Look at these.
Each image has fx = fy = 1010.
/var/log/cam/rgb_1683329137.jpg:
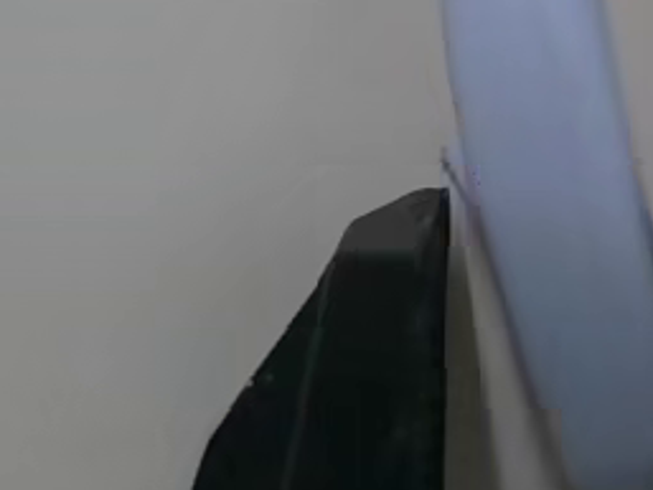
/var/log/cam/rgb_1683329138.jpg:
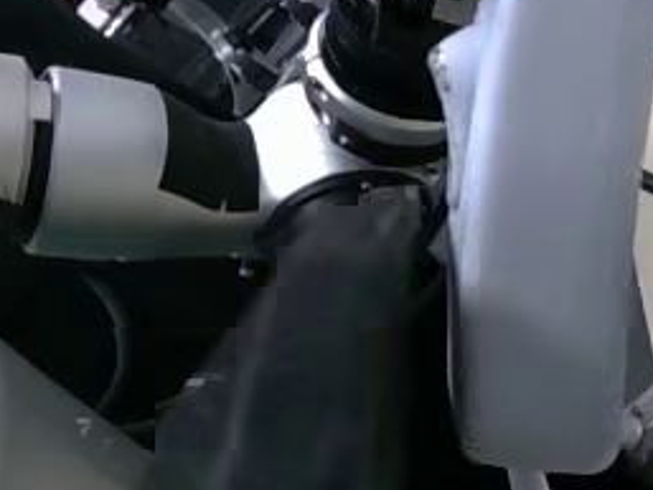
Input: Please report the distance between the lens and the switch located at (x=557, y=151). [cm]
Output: 9 cm.
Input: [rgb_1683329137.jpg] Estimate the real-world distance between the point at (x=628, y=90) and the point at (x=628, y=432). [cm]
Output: 4 cm.
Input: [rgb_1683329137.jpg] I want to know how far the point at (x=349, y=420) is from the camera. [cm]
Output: 7 cm.
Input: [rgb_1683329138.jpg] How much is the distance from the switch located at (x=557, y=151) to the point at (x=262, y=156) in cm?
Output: 27 cm.
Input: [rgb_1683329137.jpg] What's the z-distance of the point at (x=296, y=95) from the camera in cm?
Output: 11 cm.
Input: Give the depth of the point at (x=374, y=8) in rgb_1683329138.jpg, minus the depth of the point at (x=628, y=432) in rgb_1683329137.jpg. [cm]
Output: 20 cm.
